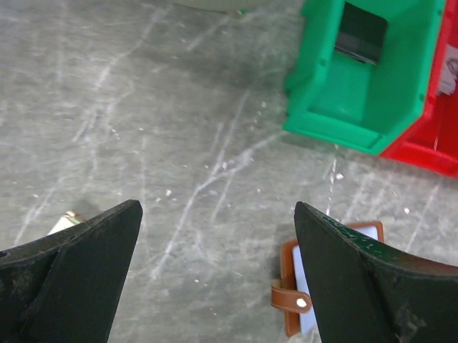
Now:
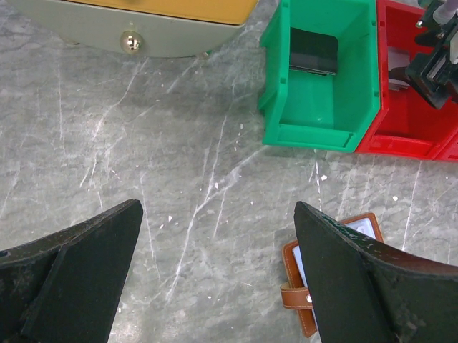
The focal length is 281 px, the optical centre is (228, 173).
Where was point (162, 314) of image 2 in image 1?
[145, 290]
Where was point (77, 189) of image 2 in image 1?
[70, 144]
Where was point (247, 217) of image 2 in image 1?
[251, 205]
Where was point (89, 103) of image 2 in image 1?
[95, 47]
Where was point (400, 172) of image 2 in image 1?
[418, 184]
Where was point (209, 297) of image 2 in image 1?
[196, 281]
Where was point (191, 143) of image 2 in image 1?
[204, 114]
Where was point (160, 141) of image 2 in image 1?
[171, 106]
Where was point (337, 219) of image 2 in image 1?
[343, 222]
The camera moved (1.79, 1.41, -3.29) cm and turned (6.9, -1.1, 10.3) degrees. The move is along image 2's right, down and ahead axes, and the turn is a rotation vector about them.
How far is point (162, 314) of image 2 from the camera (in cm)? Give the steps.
Same point in image 1: (145, 290)
Lens distortion: small
Corrected for the turn = (145, 290) rotated by (-6.9, 1.1, -10.3) degrees = (172, 345)
Disparity in y = 345 - 314 = 31 px
Pixels from centre = 345 - 173 = 172 px
Depth = (focal length * move down - pixels from centre * move ahead) / disparity = (281 * 1.41 - 172 * (-3.29)) / 31 = (396.21 - (-565.88)) / 31 = 962.09 / 31 = 31.0 cm
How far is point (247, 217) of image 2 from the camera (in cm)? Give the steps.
Same point in image 1: (251, 205)
Lens distortion: small
Corrected for the turn = (251, 205) rotated by (-6.9, 1.1, -10.3) degrees = (265, 235)
Disparity in x = 265 - 247 = 18 px
Pixels from centre = 265 - 228 = 37 px
Depth = (focal length * move right - pixels from centre * move ahead) / disparity = (281 * 1.79 - 37 * (-3.29)) / 18 = (502.99 - (-121.73)) / 18 = 624.72 / 18 = 34.7 cm
